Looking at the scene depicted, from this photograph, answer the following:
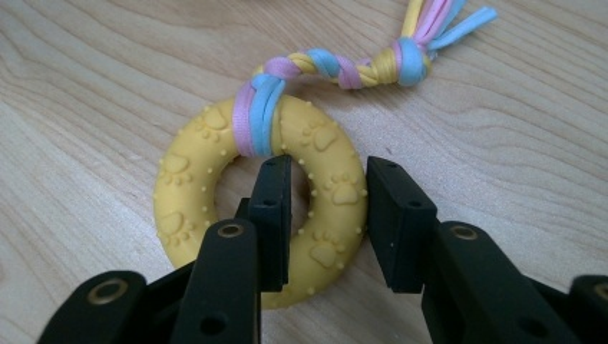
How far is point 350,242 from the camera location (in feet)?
0.274

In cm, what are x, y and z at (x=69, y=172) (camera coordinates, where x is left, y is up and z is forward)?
(9.0, 0.0, 12.0)

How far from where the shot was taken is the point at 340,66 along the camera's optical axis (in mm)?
107

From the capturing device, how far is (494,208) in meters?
0.110

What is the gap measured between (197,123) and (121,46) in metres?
0.064

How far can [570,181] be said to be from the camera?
111 mm

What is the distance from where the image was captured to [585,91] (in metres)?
0.117

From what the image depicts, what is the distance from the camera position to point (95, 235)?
0.375 ft

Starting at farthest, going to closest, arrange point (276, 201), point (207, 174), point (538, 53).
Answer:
point (538, 53)
point (207, 174)
point (276, 201)

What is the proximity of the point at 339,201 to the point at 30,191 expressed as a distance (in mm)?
120

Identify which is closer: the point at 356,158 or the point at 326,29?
the point at 356,158

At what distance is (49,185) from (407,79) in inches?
5.53

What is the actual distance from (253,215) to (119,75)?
0.325 ft

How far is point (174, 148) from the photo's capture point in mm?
99

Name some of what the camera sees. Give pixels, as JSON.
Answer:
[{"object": "yellow ring toy", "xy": [334, 195]}]

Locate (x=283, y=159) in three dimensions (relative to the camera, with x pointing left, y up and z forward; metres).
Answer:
(0.006, 0.003, 0.089)

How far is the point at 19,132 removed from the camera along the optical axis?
124mm

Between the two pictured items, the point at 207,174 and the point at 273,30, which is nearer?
the point at 207,174
